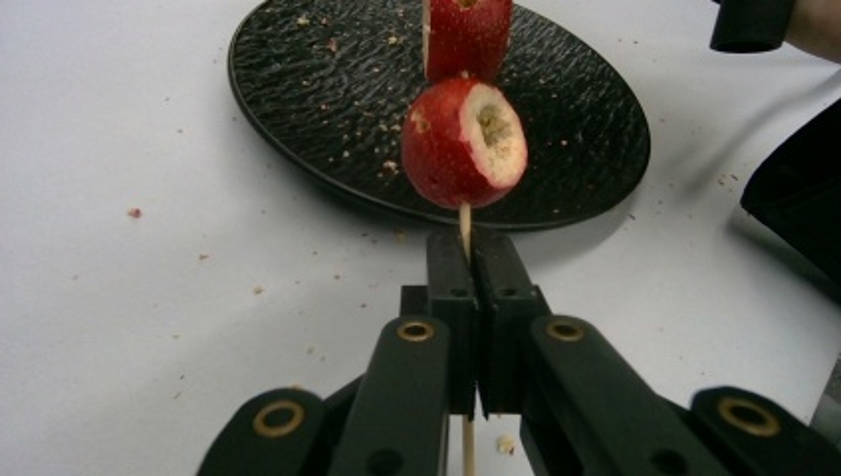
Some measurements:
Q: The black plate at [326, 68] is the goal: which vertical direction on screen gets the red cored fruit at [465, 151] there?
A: Up.
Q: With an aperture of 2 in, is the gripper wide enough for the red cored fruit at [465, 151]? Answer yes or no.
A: Yes.
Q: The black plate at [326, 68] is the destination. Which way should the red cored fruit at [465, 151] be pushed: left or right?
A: Left.
